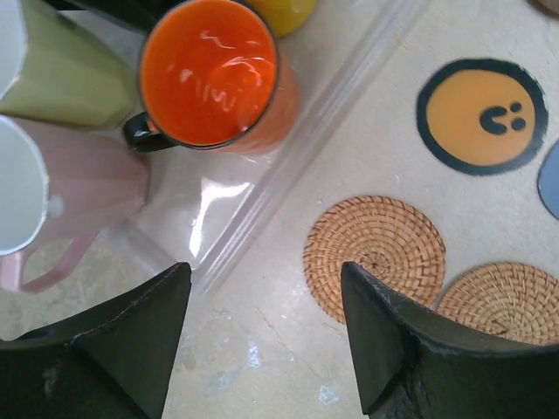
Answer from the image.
Coming at the pale yellow-green cup at [61, 76] from the side opposite the gripper: is that from the right or left in the image?
left
If the pale yellow-green cup at [61, 76] and the red-orange cup at [218, 85] swapped places, would the pale yellow-green cup at [61, 76] end up farther left in the picture?
no
